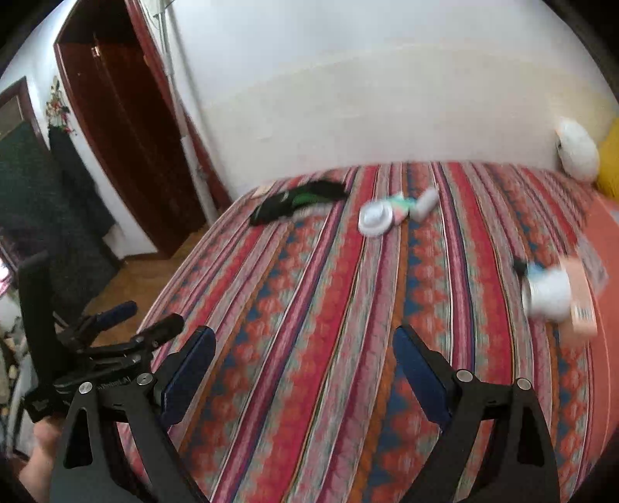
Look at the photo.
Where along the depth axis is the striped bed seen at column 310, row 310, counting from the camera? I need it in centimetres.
34.4
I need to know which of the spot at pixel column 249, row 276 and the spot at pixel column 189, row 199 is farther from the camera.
spot at pixel column 189, row 199
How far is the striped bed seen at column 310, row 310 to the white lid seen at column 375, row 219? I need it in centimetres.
18.1
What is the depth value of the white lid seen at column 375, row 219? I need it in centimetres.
41.1
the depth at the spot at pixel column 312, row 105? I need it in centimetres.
62.4
